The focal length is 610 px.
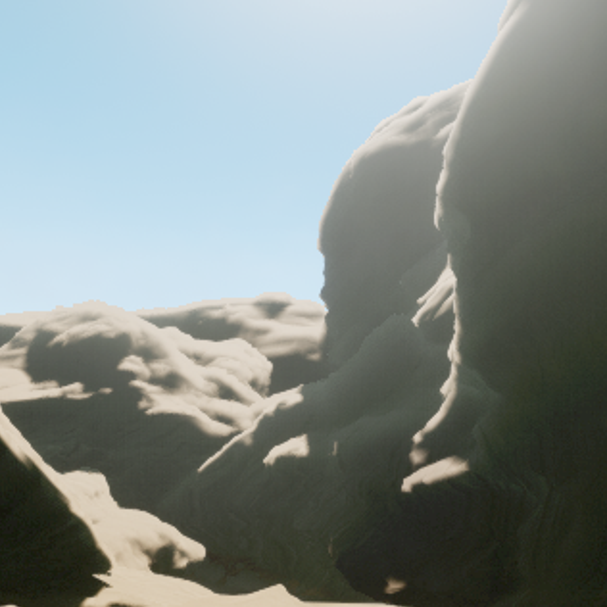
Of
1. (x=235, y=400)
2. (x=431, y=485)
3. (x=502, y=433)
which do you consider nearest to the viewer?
(x=502, y=433)

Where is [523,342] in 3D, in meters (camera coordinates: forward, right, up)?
(27.21, 8.93, -1.91)

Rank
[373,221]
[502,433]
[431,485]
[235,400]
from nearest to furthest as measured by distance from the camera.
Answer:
1. [502,433]
2. [431,485]
3. [235,400]
4. [373,221]

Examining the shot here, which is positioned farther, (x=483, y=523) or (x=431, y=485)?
(x=431, y=485)

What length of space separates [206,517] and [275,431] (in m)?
11.1

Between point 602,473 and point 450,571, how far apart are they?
1285cm

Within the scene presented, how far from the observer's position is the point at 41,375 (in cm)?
5714

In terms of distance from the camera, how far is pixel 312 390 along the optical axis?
6566cm

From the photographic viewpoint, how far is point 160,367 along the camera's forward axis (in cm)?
6690

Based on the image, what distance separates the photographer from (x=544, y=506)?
25.7 m

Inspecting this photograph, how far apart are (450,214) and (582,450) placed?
49.5ft

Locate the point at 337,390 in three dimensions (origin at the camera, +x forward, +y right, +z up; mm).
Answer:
(59251, 2949, -8725)

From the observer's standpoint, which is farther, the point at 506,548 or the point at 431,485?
the point at 431,485

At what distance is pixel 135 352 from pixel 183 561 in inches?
1096

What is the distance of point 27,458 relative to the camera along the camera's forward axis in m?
12.0

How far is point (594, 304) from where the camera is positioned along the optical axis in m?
24.4

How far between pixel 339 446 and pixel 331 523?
6347 mm

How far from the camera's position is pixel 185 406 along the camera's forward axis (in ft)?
212

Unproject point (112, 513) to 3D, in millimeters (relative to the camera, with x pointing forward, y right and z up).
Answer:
(45097, -15113, -16697)

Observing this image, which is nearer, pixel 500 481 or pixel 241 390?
pixel 500 481

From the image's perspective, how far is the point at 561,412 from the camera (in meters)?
25.0

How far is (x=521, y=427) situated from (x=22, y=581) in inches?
808

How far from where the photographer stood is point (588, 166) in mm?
27096
